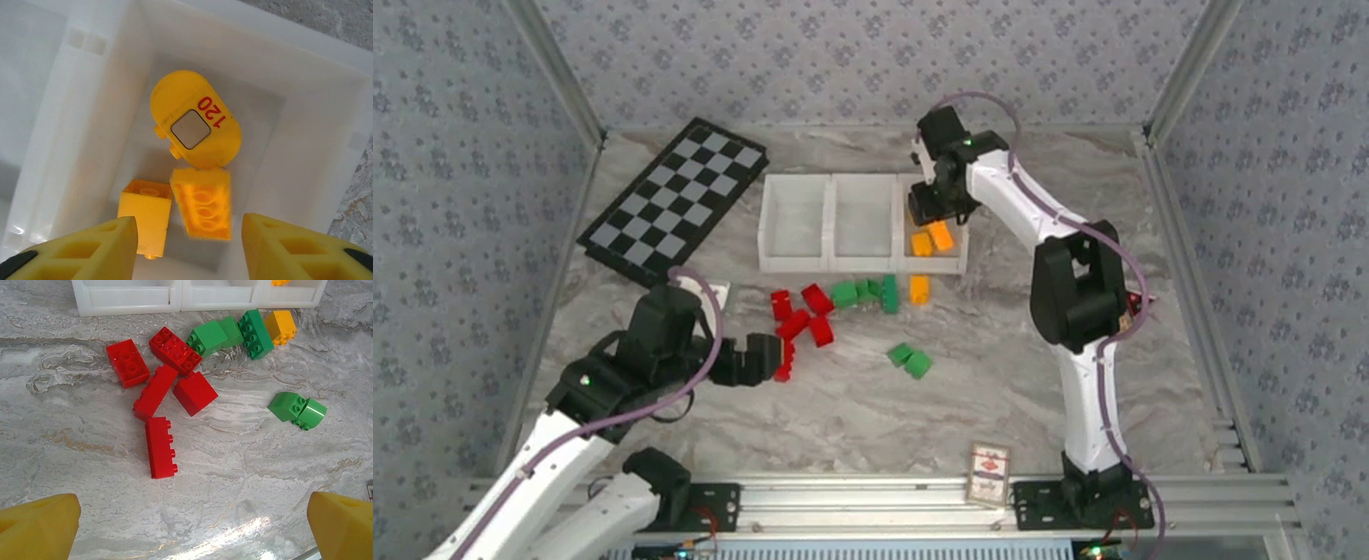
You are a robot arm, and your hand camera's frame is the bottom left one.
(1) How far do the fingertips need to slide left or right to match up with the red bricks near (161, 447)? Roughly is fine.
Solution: 0.03 meters to the left
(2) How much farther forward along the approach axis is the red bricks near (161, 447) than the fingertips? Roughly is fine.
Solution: 0.13 meters
